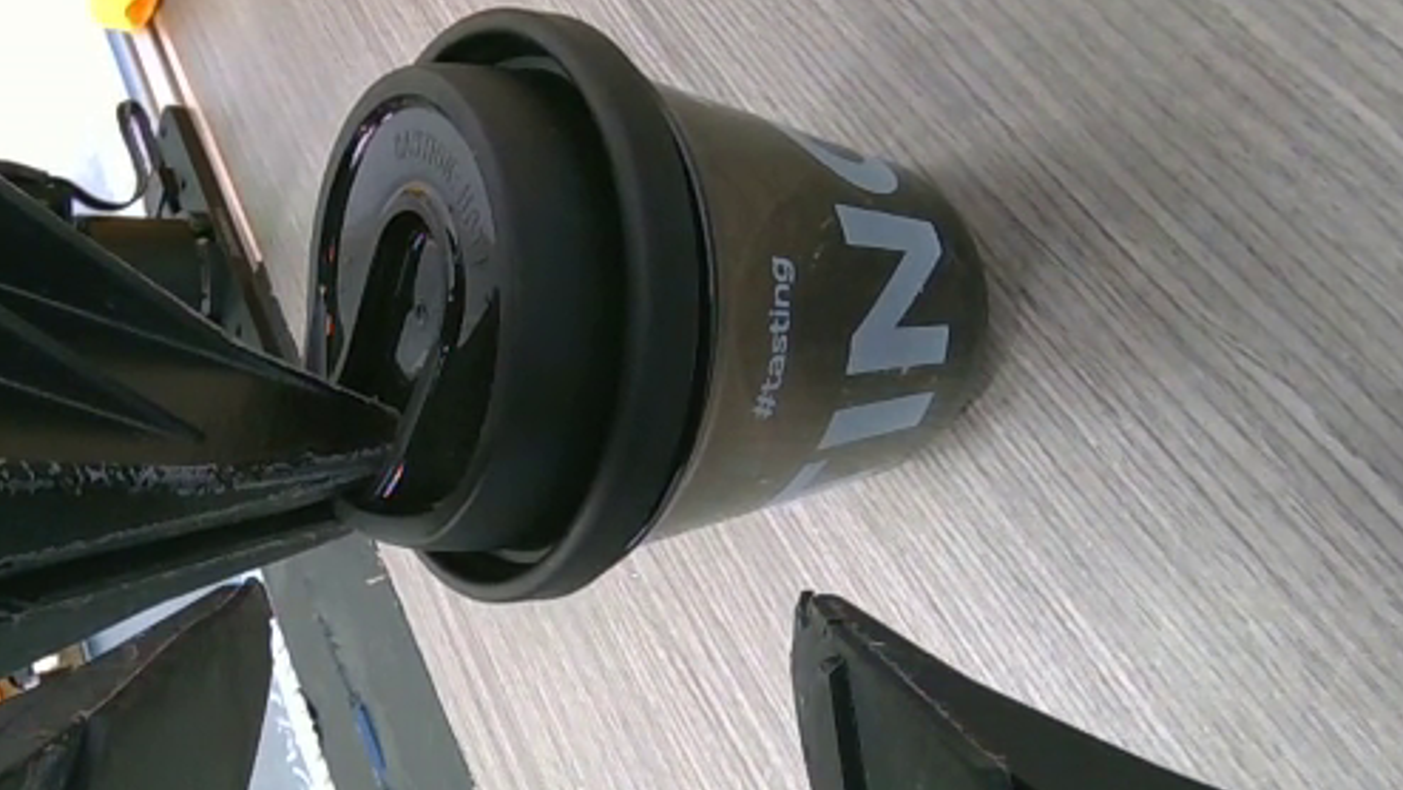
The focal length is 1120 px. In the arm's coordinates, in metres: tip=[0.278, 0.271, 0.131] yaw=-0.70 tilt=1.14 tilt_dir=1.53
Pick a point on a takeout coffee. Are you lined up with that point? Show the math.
Takeout coffee: pixel (771, 314)
Where the gripper would land if it went straight down: (523, 616)
Gap right in the image ≈ 0.011 m
Gap up in the image ≈ 0.042 m
Image right, in the arm's axes = (cos(yaw), sin(yaw)) = (cos(-0.70), sin(-0.70)) = (0.765, -0.644)
Image up, in the arm's axes = (-sin(yaw), cos(yaw)) = (0.644, 0.765)
Move = gap right × image right + gap up × image up = 0.011 × (0.765, -0.644) + 0.042 × (0.644, 0.765) = (0.035, 0.025) m
Target = tip + move = (0.278, 0.271) + (0.035, 0.025) = (0.313, 0.296) m
Length of the move = √(0.035² + 0.025²) = 0.043 m
Lined up (within 0.02 m)? 0.043 ≥ 0.02, so no
